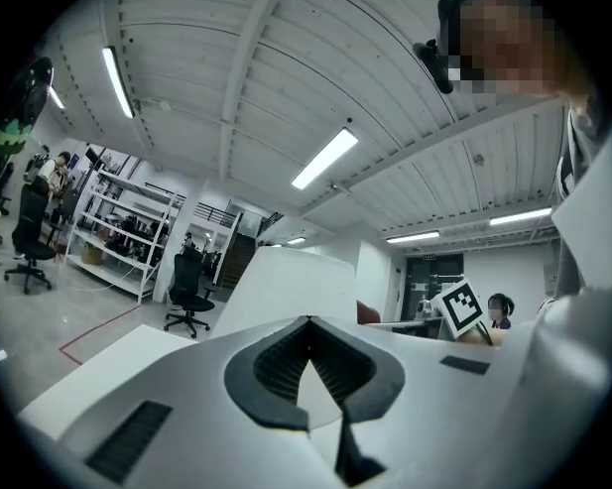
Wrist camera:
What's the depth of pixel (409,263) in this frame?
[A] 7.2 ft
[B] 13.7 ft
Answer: B
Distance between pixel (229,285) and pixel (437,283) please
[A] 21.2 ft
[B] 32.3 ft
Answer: A
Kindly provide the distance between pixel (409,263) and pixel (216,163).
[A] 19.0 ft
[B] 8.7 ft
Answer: A
